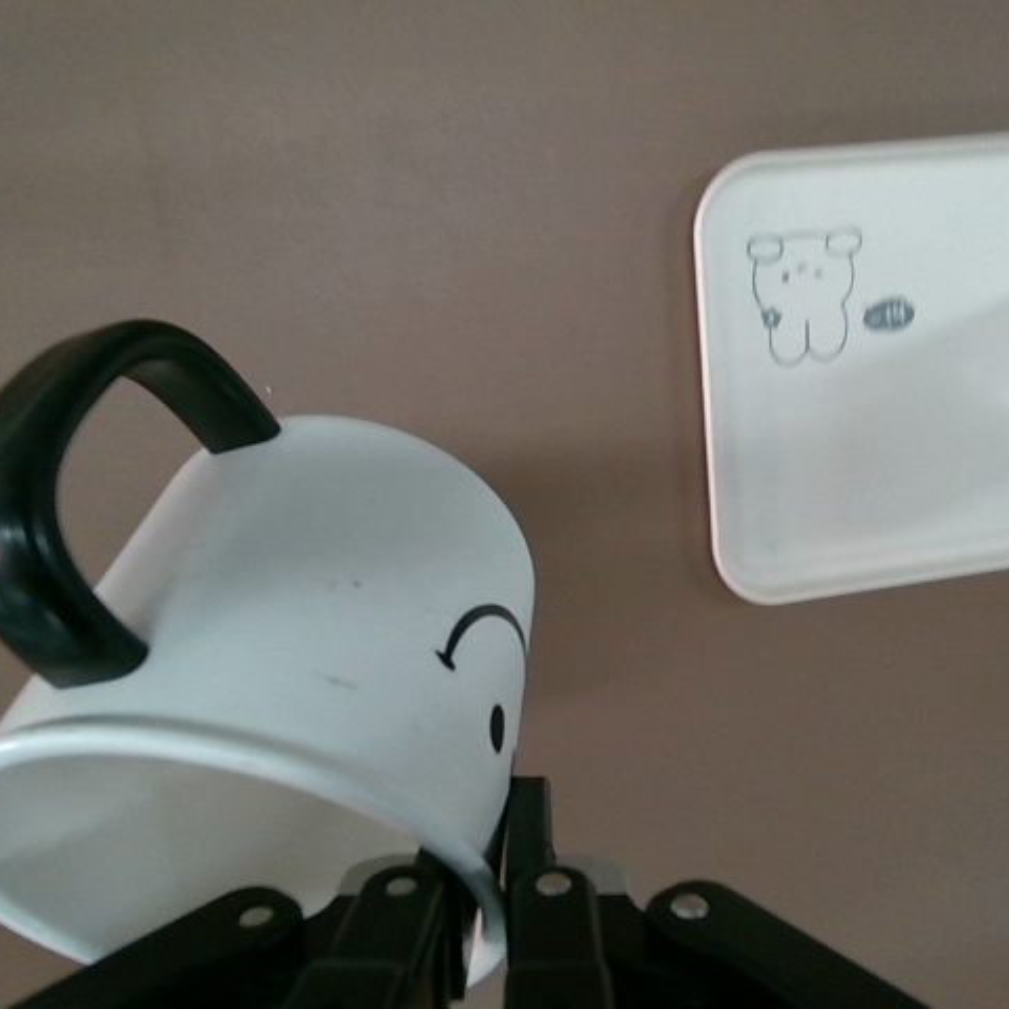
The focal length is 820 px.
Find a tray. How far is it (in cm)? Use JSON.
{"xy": [890, 442], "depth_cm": 42.4}
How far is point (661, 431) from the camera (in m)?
0.41
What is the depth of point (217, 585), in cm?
11.8
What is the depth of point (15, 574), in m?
0.09
